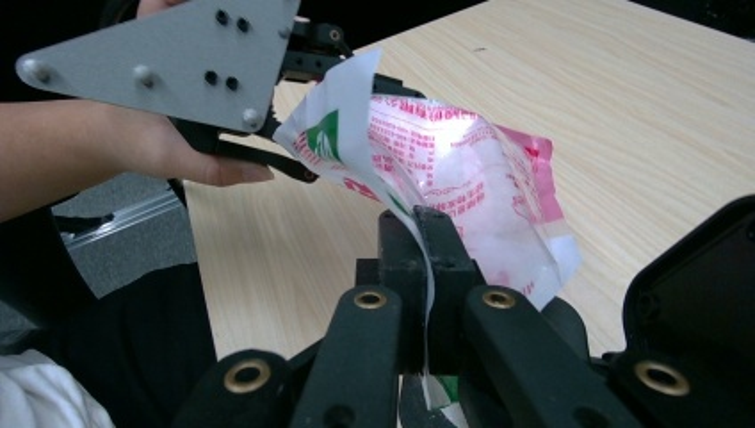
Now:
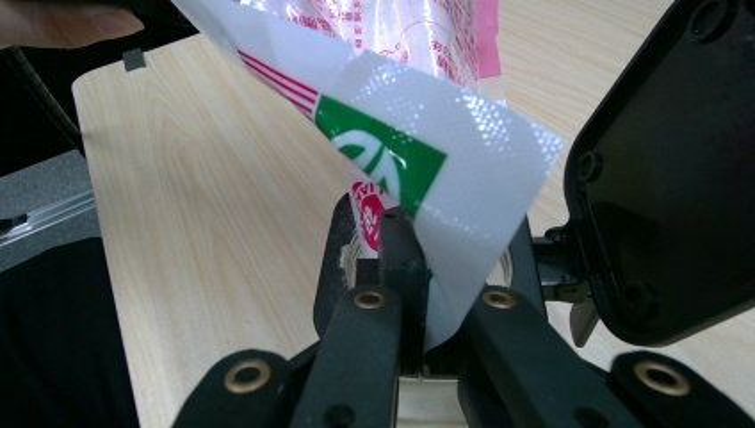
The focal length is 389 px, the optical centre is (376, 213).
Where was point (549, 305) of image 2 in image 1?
hidden
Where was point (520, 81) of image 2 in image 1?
[584, 147]
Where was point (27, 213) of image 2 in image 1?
[113, 212]
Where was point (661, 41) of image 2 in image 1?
[717, 228]
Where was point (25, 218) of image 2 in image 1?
[112, 217]
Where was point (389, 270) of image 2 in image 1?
on the gripper
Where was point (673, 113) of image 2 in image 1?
[725, 299]
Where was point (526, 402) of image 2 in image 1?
on the gripper
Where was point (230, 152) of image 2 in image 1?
[309, 205]
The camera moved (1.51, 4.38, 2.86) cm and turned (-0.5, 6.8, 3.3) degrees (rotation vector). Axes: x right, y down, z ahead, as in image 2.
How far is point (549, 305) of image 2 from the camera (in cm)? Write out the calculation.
Same point in image 1: hidden, so can't triangulate
Depth by eye ≈ 20.5 cm
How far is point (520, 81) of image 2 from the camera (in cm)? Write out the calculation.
Same point in image 1: (584, 147)
Lens distortion: small
Corrected for the turn = (584, 147) rotated by (0.5, -6.8, -3.3) degrees = (524, 137)
Shift in y = 137 − 81 = 56 px
Pixels from centre = 137 − 213 = -76 px
Depth = (focal length × move down − pixels from centre × move ahead) ÷ shift = (389 × 4.38 − (-76) × 2.86) ÷ 56 = (1703.82 − (-217.36)) ÷ 56 = 1921.18 ÷ 56 = 34.3 cm
